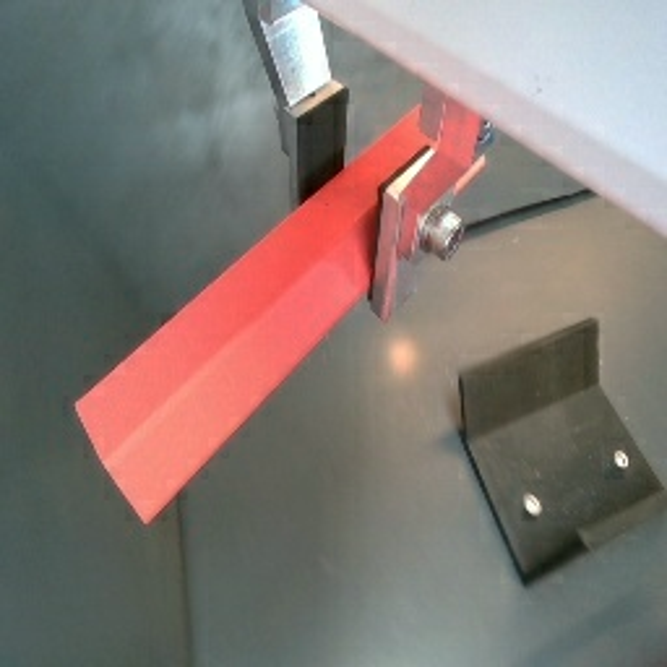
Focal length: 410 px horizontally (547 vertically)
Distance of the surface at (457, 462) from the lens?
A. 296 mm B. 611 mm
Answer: A. 296 mm
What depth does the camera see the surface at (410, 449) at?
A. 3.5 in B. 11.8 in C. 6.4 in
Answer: B. 11.8 in
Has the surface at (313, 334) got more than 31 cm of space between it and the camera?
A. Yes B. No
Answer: B. No
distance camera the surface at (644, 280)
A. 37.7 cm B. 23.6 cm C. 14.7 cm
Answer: A. 37.7 cm
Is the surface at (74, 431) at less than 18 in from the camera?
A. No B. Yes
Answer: B. Yes
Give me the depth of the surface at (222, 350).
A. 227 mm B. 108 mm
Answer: B. 108 mm
